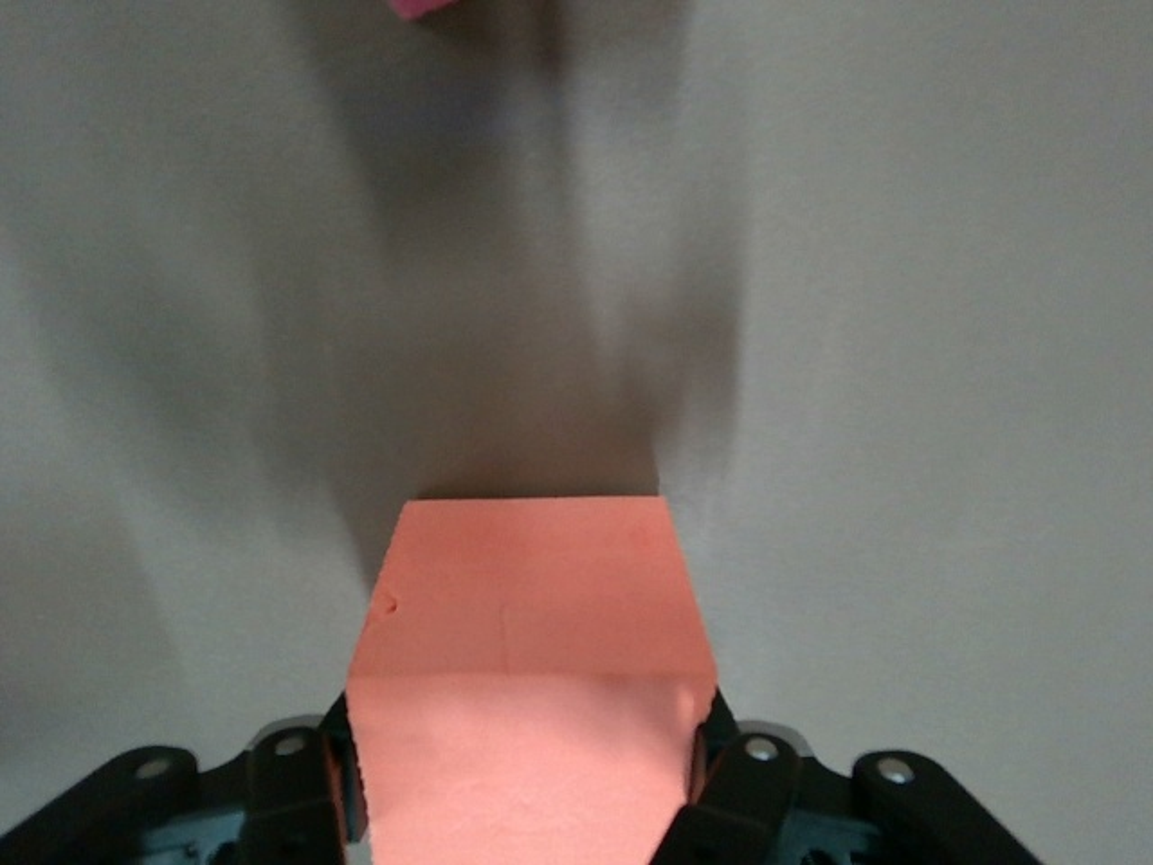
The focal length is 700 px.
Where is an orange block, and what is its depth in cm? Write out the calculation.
Position in the image: (534, 671)
Endpoints: (348, 681), (716, 681)
Span in pixels = 716 - 348 = 368 px
Actual span ≈ 6.0 cm
Depth = focal length × actual span / span in pixels = 700 × 6.0 / 368 = 11.4 cm
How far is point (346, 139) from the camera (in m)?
0.13
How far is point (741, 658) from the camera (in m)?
0.20
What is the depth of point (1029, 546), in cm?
18.8
